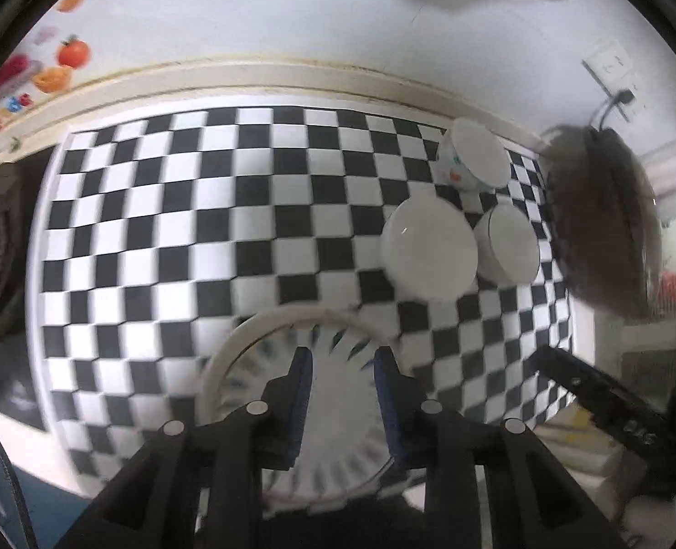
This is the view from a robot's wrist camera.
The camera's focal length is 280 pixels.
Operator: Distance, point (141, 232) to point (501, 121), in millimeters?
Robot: Roughly 579 mm
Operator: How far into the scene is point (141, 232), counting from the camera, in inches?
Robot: Roughly 9.4 in
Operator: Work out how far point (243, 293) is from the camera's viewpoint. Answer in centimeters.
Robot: Roughly 26.1 cm
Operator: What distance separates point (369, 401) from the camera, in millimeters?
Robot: Roughly 245 mm
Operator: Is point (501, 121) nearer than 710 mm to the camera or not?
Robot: Yep
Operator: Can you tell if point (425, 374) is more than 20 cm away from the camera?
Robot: Yep
